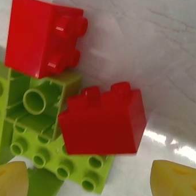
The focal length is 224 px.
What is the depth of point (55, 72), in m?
0.099
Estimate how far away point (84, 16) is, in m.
0.113
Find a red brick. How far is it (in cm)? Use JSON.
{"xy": [101, 122], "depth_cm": 9.0}
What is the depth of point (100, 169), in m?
0.120
